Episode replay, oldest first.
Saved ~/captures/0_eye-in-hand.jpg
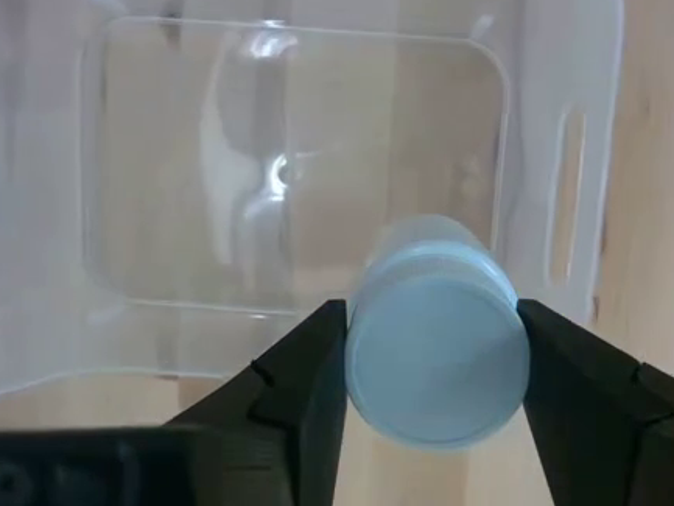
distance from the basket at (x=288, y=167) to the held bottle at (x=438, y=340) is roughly 14.9 centimeters
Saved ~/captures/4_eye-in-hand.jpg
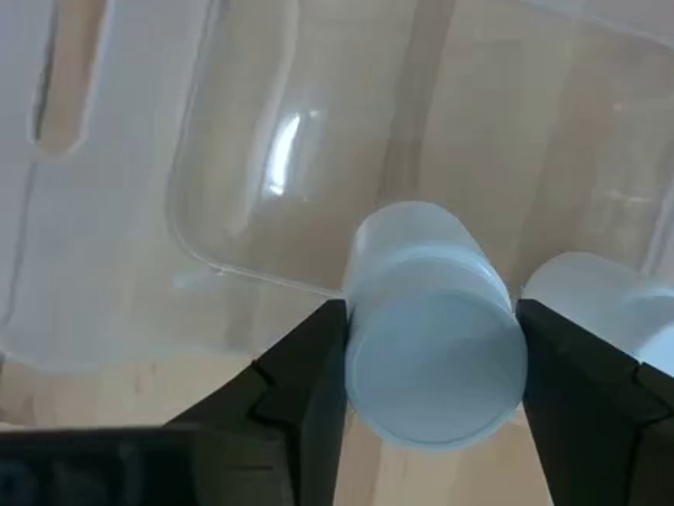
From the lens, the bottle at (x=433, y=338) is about 9.0 centimeters away.
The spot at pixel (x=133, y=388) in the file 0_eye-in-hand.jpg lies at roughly 24.3 centimeters from the camera.
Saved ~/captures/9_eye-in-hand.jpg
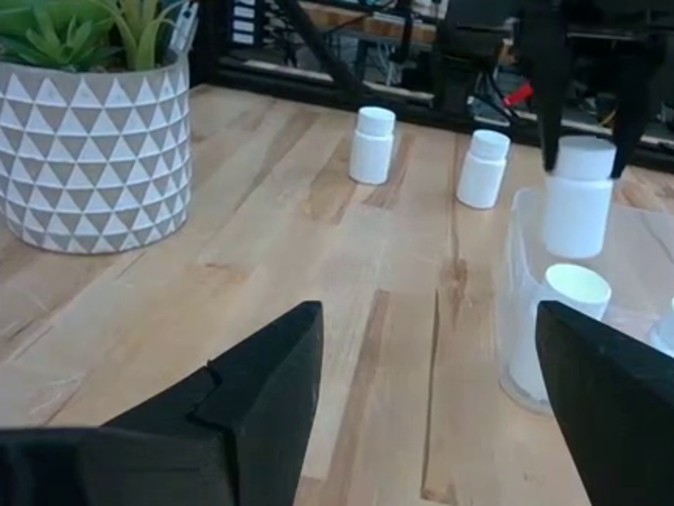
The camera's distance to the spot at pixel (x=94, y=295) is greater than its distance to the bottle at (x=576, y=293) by 9.3 centimeters.
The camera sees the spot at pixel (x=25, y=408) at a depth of 25.9 centimeters.
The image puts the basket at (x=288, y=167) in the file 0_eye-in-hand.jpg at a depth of 22.2 centimeters.
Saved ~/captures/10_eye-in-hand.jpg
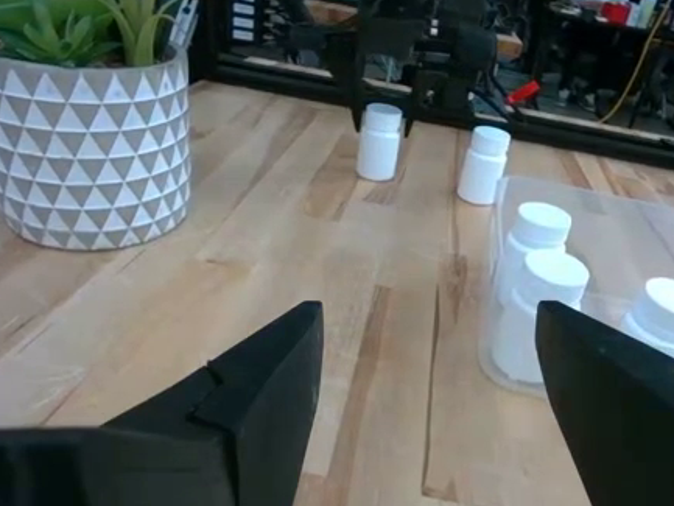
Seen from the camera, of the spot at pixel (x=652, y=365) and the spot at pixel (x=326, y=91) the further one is the spot at pixel (x=326, y=91).
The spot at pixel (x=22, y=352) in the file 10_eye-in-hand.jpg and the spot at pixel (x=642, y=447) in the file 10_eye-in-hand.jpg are 30.4 centimeters apart.
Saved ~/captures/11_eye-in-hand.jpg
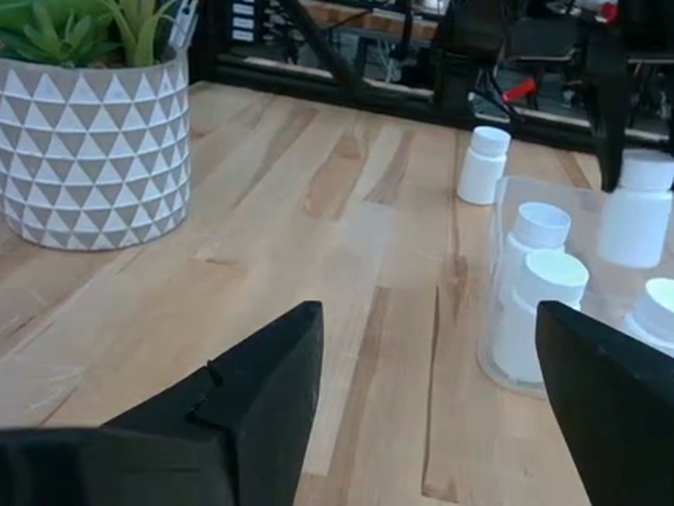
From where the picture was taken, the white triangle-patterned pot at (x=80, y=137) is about 32.3 centimeters away.
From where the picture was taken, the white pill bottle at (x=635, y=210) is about 29.0 centimeters away.
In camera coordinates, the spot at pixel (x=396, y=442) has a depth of 25.5 centimeters.
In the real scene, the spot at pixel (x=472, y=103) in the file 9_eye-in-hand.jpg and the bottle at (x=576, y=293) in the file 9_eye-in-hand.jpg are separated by 52.1 centimeters, point to point.
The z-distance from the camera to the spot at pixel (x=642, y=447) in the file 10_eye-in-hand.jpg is 6.6 centimeters.
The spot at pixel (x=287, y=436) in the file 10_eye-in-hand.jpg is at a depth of 8.2 centimeters.
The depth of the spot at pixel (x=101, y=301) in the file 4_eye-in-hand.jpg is 19.5 centimeters.
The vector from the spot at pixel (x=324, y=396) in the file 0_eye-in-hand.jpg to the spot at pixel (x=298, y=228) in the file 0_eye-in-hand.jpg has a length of 15.0 centimeters.
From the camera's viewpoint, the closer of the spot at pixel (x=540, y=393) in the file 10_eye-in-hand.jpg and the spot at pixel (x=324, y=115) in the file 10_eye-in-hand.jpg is the spot at pixel (x=540, y=393) in the file 10_eye-in-hand.jpg.
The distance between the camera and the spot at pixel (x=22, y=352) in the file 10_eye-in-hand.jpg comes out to 28.7 centimeters.
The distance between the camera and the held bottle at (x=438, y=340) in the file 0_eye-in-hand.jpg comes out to 8.9 centimeters.
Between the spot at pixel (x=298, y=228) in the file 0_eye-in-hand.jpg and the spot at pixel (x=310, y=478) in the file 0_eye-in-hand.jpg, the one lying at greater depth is the spot at pixel (x=298, y=228) in the file 0_eye-in-hand.jpg.
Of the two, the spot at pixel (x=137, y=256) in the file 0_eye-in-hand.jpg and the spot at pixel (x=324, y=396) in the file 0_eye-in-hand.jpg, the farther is the spot at pixel (x=137, y=256) in the file 0_eye-in-hand.jpg.
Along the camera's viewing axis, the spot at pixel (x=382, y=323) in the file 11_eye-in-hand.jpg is 33.4 centimeters out.
